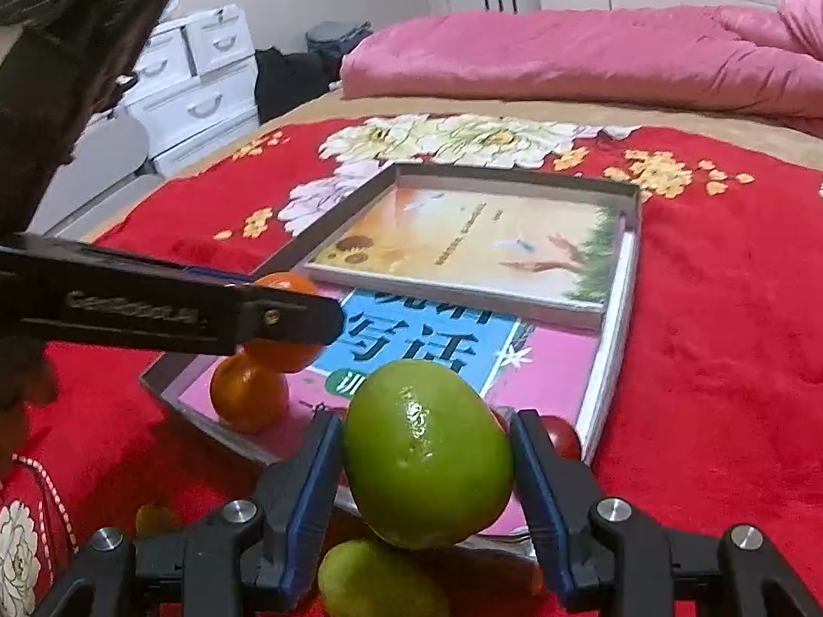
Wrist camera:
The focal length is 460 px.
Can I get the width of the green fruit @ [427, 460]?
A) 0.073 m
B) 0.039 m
B) 0.039 m
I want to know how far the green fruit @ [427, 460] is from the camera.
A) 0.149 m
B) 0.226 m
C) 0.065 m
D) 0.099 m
D) 0.099 m
